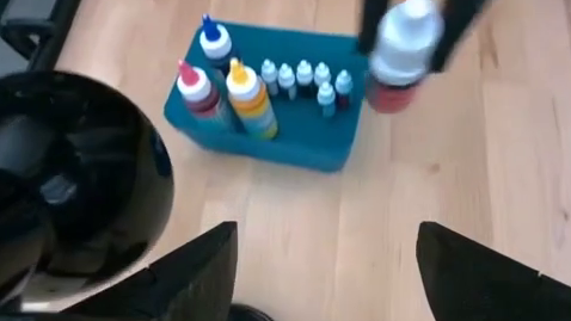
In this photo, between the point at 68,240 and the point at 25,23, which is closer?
the point at 68,240

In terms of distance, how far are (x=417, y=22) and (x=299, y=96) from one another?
34.0 cm

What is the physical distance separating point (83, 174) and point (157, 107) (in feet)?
0.936

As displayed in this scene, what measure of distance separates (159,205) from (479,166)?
0.306 meters

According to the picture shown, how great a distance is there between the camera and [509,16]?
1.458ft

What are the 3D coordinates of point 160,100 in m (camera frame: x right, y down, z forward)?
(-0.147, -0.070, 0.458)

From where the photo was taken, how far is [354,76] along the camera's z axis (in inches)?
15.63

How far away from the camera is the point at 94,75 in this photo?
486 mm

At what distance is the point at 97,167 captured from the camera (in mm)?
189

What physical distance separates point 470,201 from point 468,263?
0.317 metres

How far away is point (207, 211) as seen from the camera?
0.394 m

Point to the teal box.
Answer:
[270,135]

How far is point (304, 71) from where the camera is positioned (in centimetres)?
39.9

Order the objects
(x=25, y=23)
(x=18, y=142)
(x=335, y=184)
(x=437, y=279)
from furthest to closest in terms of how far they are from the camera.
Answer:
(x=25, y=23), (x=335, y=184), (x=18, y=142), (x=437, y=279)

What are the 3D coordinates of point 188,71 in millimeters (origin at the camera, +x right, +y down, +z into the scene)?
(-83, -77, 334)

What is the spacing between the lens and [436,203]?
1.209ft

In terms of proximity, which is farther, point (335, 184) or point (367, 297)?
point (335, 184)

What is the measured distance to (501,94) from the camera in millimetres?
405
